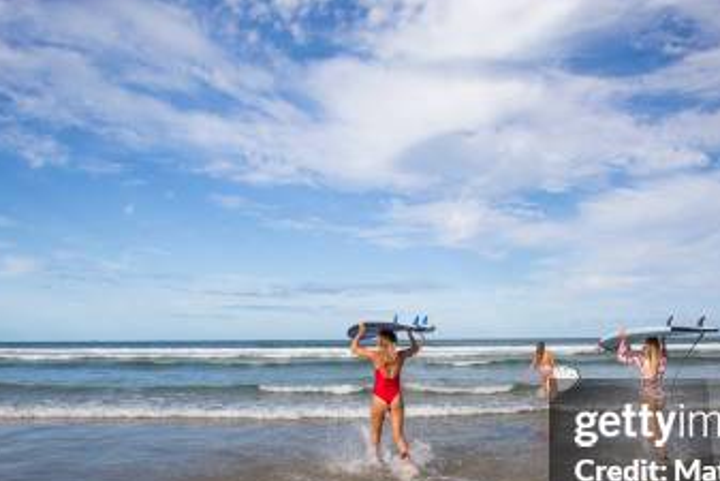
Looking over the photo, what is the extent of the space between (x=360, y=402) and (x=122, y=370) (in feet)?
62.7

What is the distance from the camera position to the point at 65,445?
41.2 feet

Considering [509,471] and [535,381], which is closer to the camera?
[509,471]

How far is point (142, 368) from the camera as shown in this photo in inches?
1377

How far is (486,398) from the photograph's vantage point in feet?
64.3

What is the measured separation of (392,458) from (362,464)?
586 mm

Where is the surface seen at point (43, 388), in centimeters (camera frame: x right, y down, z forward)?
(-1220, 596, 2499)

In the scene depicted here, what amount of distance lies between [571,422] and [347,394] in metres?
9.81

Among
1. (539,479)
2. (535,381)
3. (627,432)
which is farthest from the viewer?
(535,381)

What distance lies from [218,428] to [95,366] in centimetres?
2612

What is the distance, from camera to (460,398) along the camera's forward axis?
19.9 m

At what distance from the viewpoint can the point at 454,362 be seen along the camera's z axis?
122 feet

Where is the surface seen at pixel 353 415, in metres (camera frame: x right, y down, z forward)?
(-0.11, 4.92, 16.52)

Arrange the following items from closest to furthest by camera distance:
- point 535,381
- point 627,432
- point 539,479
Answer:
point 539,479 < point 627,432 < point 535,381

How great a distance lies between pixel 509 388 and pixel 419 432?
1060 centimetres

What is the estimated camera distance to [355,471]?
9.81 meters

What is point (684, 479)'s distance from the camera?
28.1 ft

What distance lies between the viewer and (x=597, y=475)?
9024 mm

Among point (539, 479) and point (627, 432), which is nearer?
point (539, 479)

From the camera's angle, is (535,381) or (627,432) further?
(535,381)

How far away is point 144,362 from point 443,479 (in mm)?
33787

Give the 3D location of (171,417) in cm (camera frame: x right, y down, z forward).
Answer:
(-486, 478, 1633)

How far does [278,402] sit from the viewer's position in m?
19.4
